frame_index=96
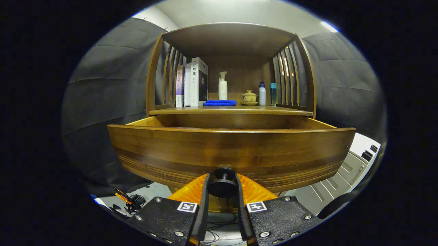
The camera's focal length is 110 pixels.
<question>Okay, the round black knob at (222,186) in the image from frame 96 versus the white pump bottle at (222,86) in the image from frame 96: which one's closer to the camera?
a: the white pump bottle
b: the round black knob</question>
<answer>b</answer>
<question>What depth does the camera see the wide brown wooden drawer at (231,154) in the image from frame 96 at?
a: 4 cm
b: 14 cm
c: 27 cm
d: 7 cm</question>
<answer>b</answer>
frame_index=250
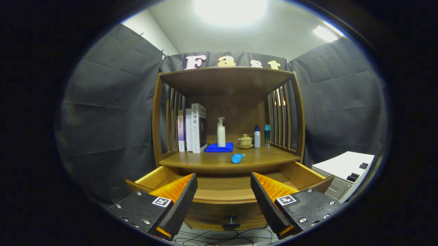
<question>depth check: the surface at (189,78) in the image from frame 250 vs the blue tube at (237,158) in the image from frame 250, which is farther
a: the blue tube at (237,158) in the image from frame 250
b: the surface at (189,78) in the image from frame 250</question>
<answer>b</answer>
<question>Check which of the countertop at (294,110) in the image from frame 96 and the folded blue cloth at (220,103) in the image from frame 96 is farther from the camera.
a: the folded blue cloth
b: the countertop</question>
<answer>a</answer>
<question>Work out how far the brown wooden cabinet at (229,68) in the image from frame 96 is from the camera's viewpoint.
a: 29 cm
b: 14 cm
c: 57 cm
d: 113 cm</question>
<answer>c</answer>
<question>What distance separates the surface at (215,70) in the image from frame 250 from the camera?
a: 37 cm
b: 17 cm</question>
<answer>a</answer>
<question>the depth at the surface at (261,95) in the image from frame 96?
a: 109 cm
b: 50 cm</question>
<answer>b</answer>
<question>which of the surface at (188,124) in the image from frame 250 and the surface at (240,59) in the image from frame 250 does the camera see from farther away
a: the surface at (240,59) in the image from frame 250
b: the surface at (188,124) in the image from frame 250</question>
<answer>a</answer>
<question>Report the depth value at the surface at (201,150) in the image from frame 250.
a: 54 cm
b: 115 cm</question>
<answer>a</answer>
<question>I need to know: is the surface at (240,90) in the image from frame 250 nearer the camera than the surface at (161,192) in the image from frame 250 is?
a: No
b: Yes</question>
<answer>a</answer>
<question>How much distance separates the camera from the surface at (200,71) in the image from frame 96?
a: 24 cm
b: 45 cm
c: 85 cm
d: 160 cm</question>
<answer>b</answer>
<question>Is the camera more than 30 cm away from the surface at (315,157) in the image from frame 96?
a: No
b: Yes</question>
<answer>a</answer>
